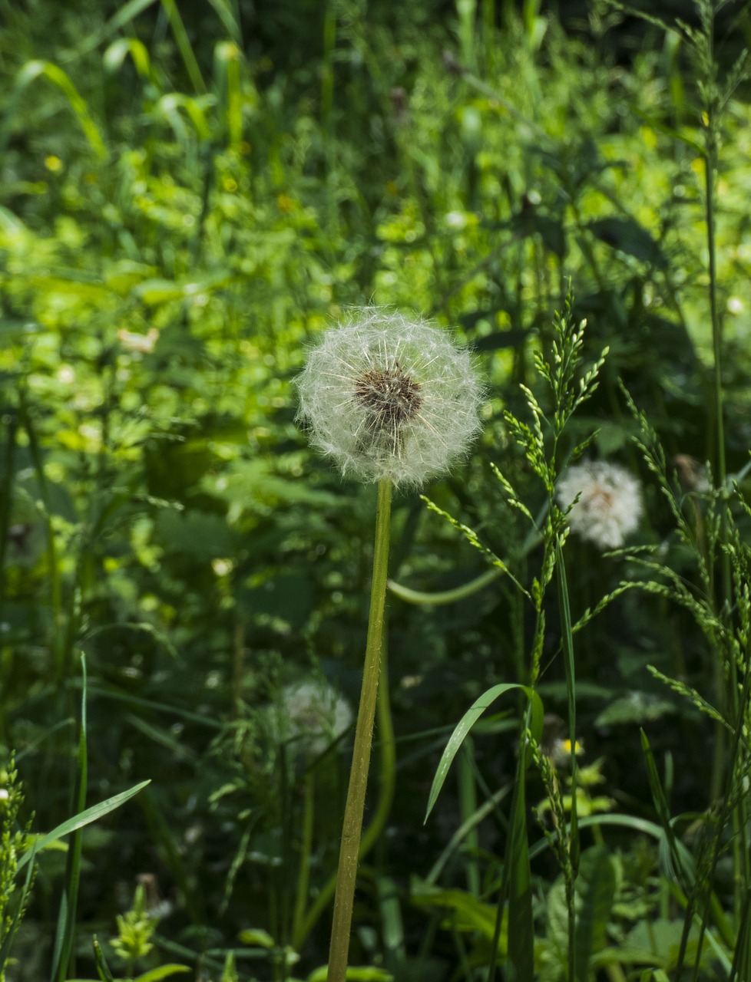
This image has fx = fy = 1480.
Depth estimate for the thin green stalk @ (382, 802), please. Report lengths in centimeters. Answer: Looking through the camera, the thin green stalk @ (382, 802) is about 58.2 cm away.
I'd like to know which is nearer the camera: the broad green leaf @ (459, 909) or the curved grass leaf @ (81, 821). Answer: Of the broad green leaf @ (459, 909) and the curved grass leaf @ (81, 821), the one in front from the camera's view is the curved grass leaf.
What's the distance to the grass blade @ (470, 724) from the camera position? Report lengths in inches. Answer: The z-distance from the camera to the grass blade @ (470, 724) is 16.7 in.
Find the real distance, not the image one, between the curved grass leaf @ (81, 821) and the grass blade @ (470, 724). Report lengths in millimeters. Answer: The segment joining the curved grass leaf @ (81, 821) and the grass blade @ (470, 724) has a length of 117 mm.
